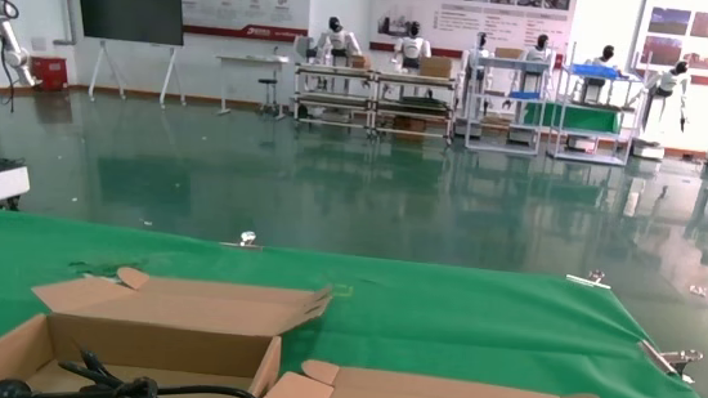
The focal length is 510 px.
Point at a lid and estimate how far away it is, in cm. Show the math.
Position in the image: (197, 305)
Opposite edges: (40, 286), (319, 315)
Size in pixels = sqrt((319 - 40)**2 + (315 - 286)**2) = 281 px
Physical size ~ 32.3 cm
Depth = focal length * physical size / size in pixels = 510 * 32.3 / 281 = 58.6 cm
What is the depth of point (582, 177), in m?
5.073
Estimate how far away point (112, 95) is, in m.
6.280
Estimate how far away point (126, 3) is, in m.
5.744
